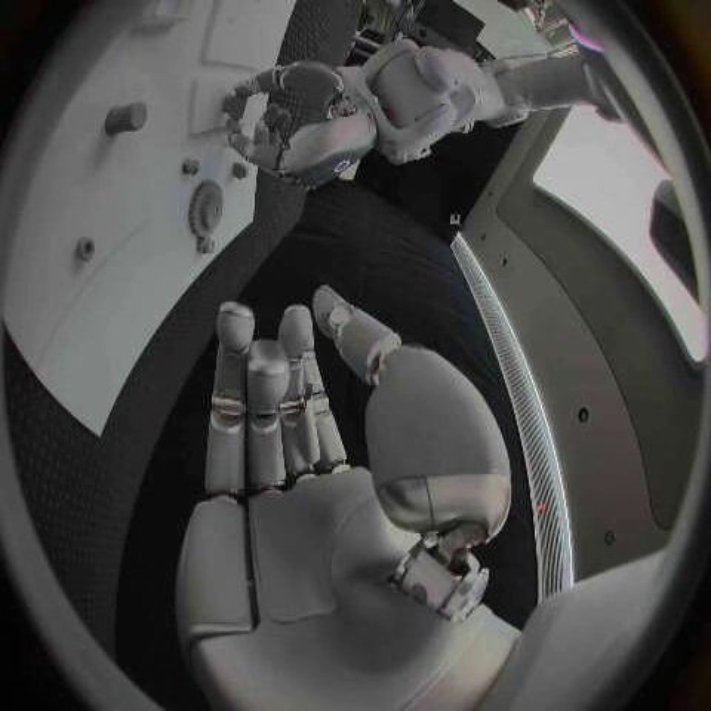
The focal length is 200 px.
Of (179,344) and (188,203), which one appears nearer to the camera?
(188,203)

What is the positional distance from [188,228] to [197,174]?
5.2cm

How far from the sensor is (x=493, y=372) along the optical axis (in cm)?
107.4

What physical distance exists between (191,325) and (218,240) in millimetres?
112

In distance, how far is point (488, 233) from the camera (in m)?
1.57

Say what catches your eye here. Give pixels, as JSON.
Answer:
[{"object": "peg", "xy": [126, 117]}, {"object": "board", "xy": [89, 310]}]

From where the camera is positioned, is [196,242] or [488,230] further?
[488,230]

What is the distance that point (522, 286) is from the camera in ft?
3.67

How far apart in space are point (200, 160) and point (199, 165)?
26 mm

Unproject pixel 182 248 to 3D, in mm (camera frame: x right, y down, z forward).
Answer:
(-193, -99, 173)

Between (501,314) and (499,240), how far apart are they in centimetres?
66.3

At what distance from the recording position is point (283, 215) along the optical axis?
49.5 cm

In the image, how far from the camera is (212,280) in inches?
11.09

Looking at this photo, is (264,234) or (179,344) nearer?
(179,344)

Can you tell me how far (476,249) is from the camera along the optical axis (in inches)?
67.78

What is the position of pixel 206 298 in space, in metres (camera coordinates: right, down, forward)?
(-0.236, -0.074, 0.278)

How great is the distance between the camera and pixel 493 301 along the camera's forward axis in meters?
1.32

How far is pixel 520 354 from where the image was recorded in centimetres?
101.1
